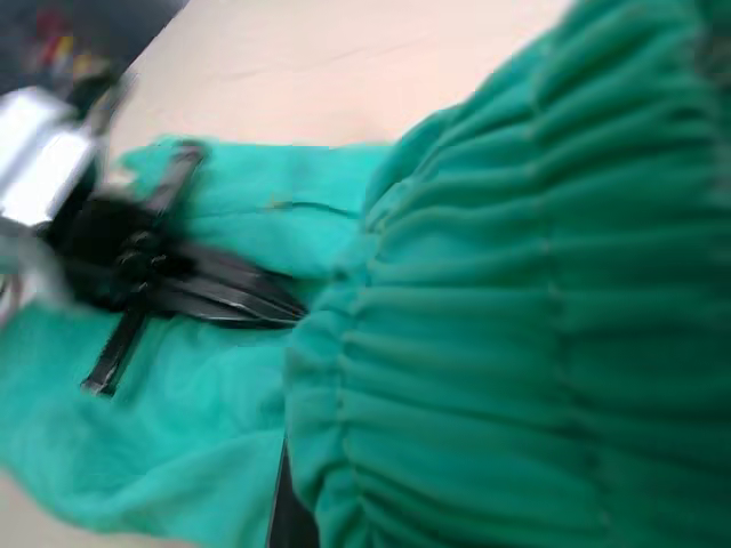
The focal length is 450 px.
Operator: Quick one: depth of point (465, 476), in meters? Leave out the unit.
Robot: 0.072
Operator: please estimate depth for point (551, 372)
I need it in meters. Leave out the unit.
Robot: 0.068
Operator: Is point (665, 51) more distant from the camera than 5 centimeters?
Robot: yep
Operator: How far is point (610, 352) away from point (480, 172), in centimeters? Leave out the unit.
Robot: 3.4
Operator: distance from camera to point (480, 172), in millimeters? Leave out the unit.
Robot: 73
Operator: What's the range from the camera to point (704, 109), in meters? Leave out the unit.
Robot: 0.061
